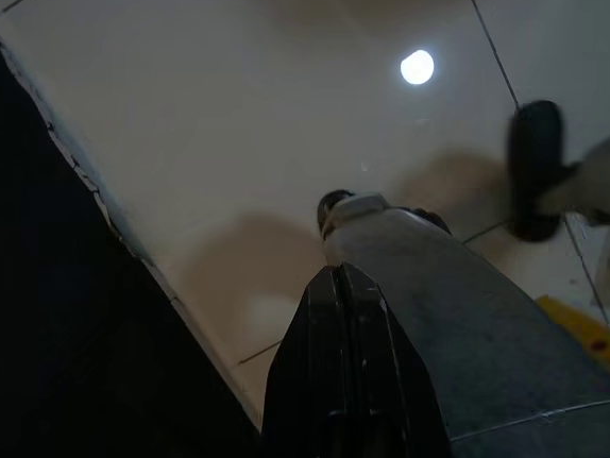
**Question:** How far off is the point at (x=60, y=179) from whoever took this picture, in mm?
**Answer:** That's 559 mm.

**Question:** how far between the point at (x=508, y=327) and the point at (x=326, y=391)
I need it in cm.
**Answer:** Somewhere around 7.1 cm.

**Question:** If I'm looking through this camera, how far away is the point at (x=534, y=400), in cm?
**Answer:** That's 10.1 cm.

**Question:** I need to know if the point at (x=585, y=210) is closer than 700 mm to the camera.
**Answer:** yep

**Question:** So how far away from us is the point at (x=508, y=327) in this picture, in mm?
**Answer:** Somewhere near 116 mm.

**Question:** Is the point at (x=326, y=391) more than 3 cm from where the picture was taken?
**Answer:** yep

